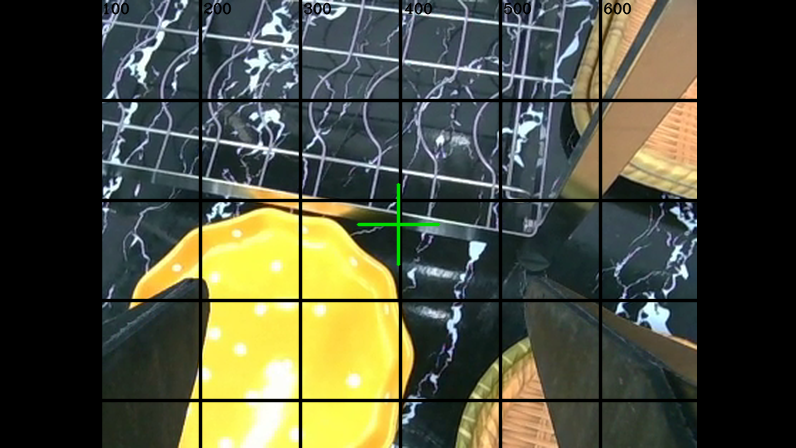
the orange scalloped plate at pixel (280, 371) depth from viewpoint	356 millimetres
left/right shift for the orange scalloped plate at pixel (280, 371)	56 millimetres left
